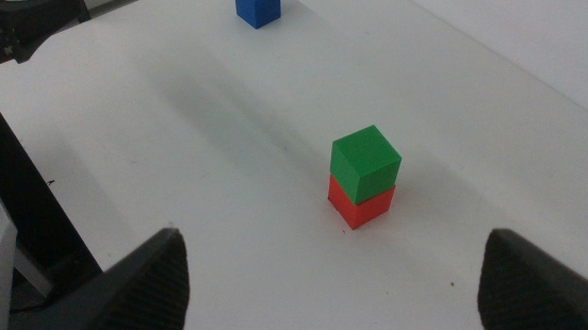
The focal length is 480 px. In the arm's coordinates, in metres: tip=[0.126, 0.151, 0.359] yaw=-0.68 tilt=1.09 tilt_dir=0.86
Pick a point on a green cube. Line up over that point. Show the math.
Green cube: at (365, 159)
Spot straight below the gripper: below the picture
Error right in the picture ≈ 0.062 m
Error up in the picture ≈ 0.244 m
Picture right, in the arm's axes = (cos(yaw), sin(yaw)) = (cos(-0.68), sin(-0.68)) = (0.778, -0.629)
Picture up, in the arm's axes = (-sin(yaw), cos(yaw)) = (0.629, 0.778)
Move = error right × picture right + error up × picture up = 0.062 × (0.778, -0.629) + 0.244 × (0.629, 0.778) = (0.202, 0.151) m
Goal = tip + move = (0.126, 0.151) + (0.202, 0.151) = (0.328, 0.302) m
Distance to move = √(0.202² + 0.151²) = 0.252 m
Lined up to begin with (within 0.02 m)? 0.252 ≥ 0.02, so no
